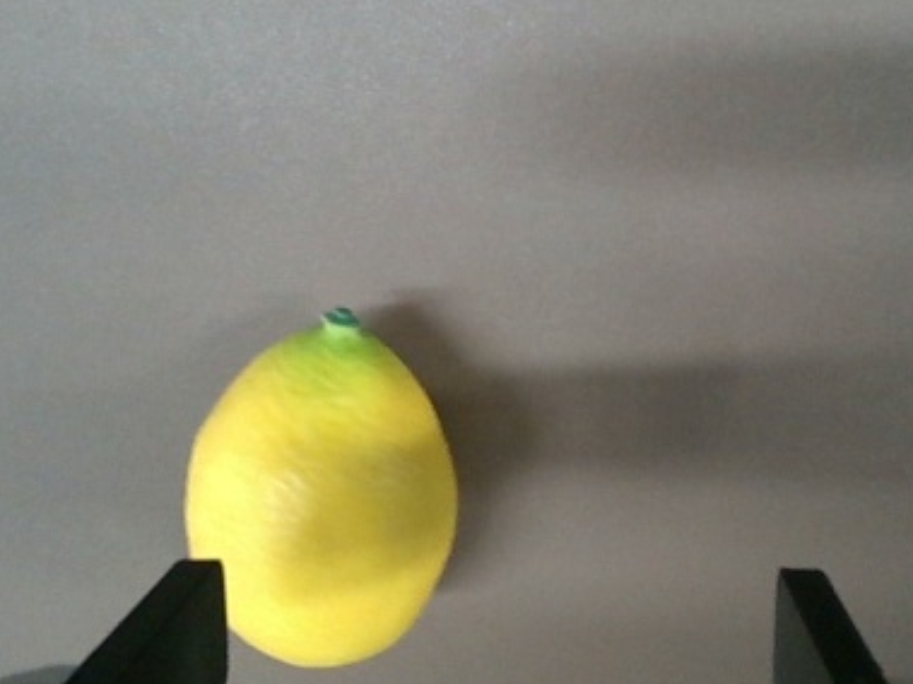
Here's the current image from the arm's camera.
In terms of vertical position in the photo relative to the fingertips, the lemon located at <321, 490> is further up.
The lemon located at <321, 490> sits 5.5 cm from the gripper's fingertips.
